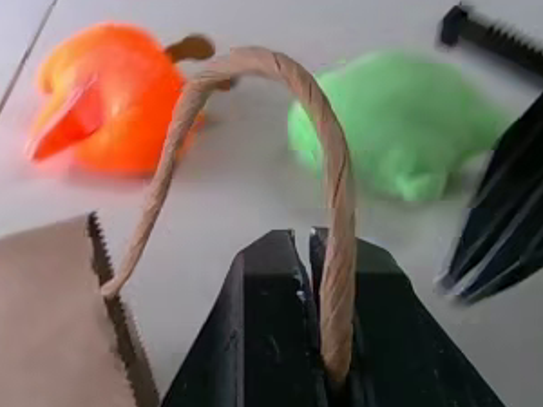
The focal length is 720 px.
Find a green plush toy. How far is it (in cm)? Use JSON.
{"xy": [413, 118], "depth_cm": 32.9}
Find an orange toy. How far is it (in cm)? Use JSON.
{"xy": [111, 82], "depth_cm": 35.9}
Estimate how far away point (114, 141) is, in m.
0.350
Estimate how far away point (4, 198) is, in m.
0.355
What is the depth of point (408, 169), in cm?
32.6
